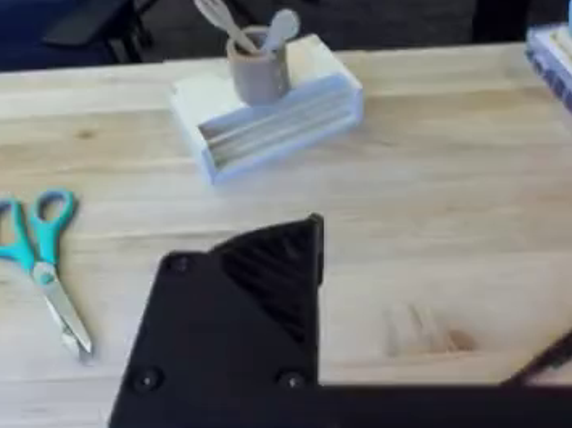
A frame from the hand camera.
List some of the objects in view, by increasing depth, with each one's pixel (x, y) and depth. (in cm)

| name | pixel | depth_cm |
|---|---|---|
| beige cup | [258, 79] | 58.9 |
| white wooden box | [227, 137] | 59.4 |

